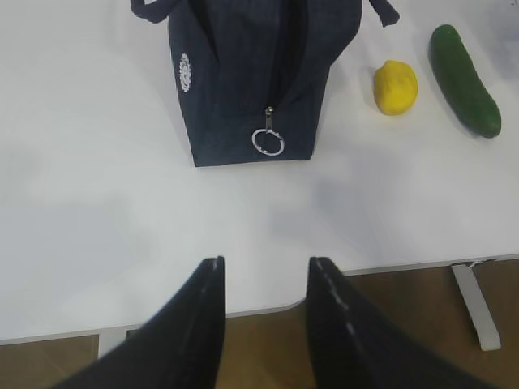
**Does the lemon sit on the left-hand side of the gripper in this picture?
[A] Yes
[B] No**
B

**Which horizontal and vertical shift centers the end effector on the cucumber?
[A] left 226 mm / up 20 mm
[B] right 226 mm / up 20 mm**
B

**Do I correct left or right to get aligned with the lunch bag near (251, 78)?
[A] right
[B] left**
B

